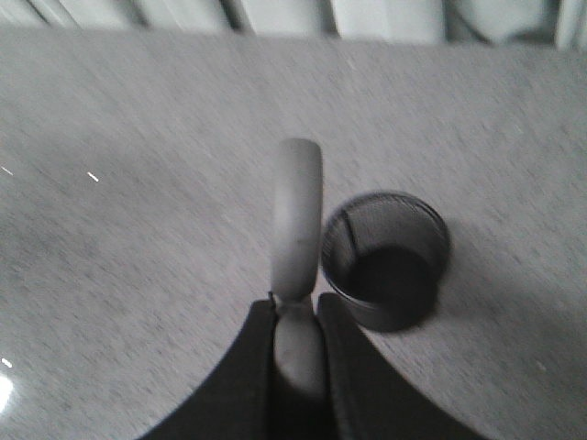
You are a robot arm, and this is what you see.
Distance of the surface at x=336, y=377 from the lens?
Answer:
around 7.7 cm
Hey, which is nearer the camera, the scissors located at x=298, y=215 or the bucket located at x=385, y=261?
Answer:
the scissors
Need depth of the surface at x=416, y=360 from the camera.
Answer:
around 36.0 cm
From where this photo was taken, how far away is the surface at x=446, y=177?
Answer:
around 43.0 cm
What is the distance between the scissors located at x=298, y=215 and the bucket located at x=385, y=261, measured point to point?
Answer:
around 31.8 cm
Is the surface at x=467, y=205 nearer than 90 cm to the camera or not?
Answer:
yep
Tell me the distance between the camera and the surface at x=546, y=180.
Answer:
around 40.7 cm
